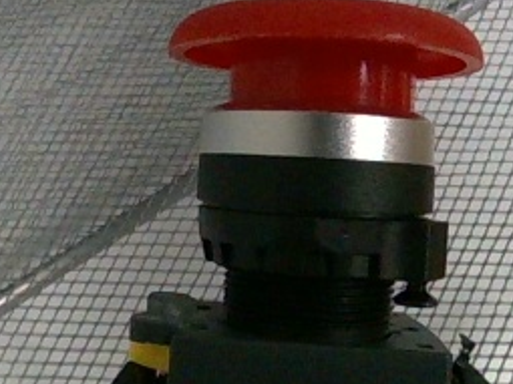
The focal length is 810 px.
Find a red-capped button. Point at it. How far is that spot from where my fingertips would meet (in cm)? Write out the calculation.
Where the fingertips would meet: at (285, 358), depth: about 10.2 cm
Red-capped button: at (332, 55), depth: about 8.7 cm
Forward = object depth - fingertip depth = 8.7 - 10.2 = -1.5 cm
Right of the fingertips: about 0.4 cm
Down from the fingertips: about -3.6 cm
Total distance = sqrt(forward^2 + right^2 + down^2) = sqrt((-1.5)^2 + 0.4^2 + (-3.6)^2) = 3.9 cm
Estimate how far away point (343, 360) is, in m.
0.084
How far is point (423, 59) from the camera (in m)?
0.088
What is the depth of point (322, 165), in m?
0.085
